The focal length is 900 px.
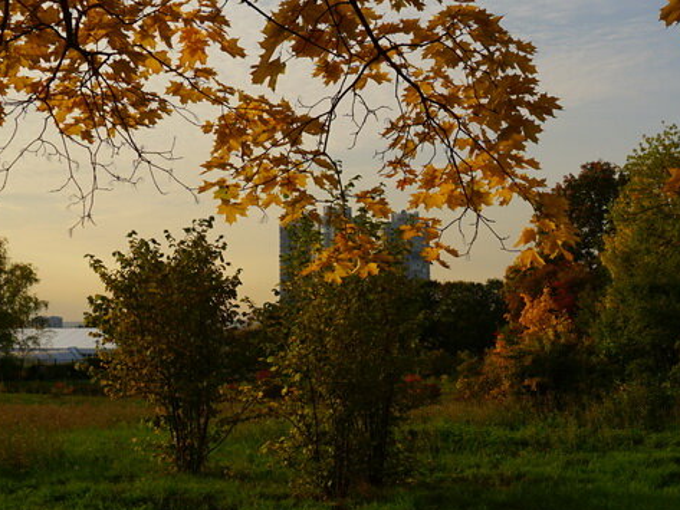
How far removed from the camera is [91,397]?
1200 inches

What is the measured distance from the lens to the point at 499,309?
3248cm

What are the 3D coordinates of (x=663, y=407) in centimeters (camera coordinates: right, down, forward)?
(623, 296, 1649)

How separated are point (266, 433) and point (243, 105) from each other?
1125 centimetres

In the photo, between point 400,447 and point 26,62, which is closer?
point 26,62

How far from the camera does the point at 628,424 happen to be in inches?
613

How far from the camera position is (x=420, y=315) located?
10.8m

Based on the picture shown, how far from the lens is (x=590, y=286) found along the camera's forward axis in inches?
1008

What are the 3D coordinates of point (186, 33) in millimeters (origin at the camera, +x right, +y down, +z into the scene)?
(-818, -1237, 5291)

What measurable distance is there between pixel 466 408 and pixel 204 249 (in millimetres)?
8511

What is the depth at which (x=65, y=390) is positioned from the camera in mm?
33258

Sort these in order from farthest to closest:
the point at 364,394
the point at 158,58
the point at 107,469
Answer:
the point at 107,469 > the point at 364,394 > the point at 158,58

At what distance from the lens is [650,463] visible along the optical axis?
1194cm

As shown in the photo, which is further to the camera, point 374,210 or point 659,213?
point 659,213

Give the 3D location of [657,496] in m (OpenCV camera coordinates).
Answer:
(3.60, 2.76, 9.71)

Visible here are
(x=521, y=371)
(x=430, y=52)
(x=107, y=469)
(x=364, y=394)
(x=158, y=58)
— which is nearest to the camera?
(x=430, y=52)

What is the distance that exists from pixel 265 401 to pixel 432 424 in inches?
239

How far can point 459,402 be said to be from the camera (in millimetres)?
20351

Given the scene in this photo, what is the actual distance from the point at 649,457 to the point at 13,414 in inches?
539

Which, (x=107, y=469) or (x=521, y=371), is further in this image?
(x=521, y=371)

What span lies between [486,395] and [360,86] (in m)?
16.1

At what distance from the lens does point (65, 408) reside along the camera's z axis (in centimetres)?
2340

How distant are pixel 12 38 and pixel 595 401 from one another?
15.3 m
